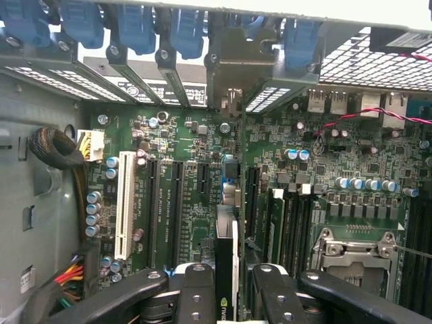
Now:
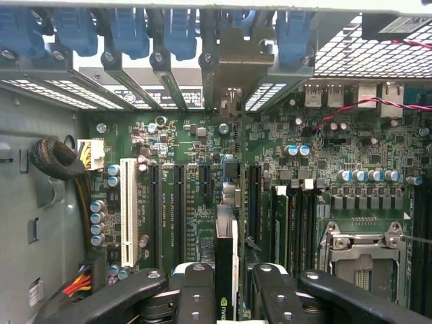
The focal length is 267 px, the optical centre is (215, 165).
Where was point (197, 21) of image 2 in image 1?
[205, 20]
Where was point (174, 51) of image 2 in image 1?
[180, 50]
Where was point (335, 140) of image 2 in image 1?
[335, 147]
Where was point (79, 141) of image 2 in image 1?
[79, 131]
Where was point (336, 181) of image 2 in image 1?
[333, 188]
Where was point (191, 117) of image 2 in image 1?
[193, 114]
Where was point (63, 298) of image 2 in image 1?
[54, 287]
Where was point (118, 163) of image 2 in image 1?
[117, 156]
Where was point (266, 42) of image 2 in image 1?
[273, 47]
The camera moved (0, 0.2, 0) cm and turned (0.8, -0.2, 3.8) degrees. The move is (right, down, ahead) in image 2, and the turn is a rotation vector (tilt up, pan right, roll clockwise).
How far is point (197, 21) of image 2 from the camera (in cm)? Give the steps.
In image 1: (205, 20)
Lens distortion: small
With the camera's turn undone = (205, 20) rotated by (-0.8, 0.2, -3.8) degrees = (197, 26)
Parallax in y = 26 - 21 = 5 px, too small to triangulate
Estimated depth ~ 10.1 cm
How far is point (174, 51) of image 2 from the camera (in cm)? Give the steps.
In image 1: (180, 50)
Lens distortion: small
With the camera's turn undone = (180, 50) rotated by (-0.8, 0.2, -3.8) degrees = (174, 57)
Parallax in y = 57 - 51 = 6 px, too small to triangulate
Estimated depth ~ 10.1 cm
